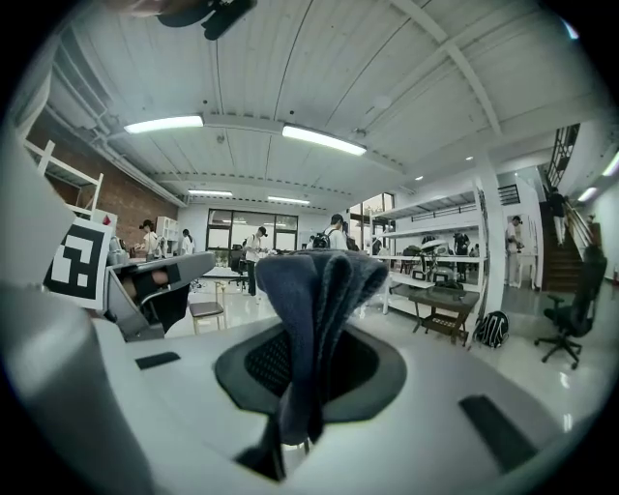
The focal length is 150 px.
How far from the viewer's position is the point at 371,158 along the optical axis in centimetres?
225.5

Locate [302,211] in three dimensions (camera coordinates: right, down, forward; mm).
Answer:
(-474, -1308, 5891)

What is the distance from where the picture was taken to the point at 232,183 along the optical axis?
10.716ft

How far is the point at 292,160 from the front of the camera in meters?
2.723

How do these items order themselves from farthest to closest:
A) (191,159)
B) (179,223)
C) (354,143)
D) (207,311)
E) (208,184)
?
(179,223) > (208,184) > (191,159) > (354,143) > (207,311)

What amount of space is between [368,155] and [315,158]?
3.375 ft

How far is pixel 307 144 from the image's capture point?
7.367 ft

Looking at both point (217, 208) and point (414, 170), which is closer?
point (414, 170)

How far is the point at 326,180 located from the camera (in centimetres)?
358.1

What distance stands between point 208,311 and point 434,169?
3.975 metres

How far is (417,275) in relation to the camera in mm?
2077

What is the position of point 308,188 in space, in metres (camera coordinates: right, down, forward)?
(-0.162, -1.563, 3.978)

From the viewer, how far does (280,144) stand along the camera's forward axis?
2.231 m

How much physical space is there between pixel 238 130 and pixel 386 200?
753.2 centimetres

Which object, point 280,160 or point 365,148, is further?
point 280,160

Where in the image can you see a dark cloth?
(314,289)

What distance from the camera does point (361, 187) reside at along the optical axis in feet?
12.579

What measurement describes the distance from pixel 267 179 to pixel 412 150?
3.354m
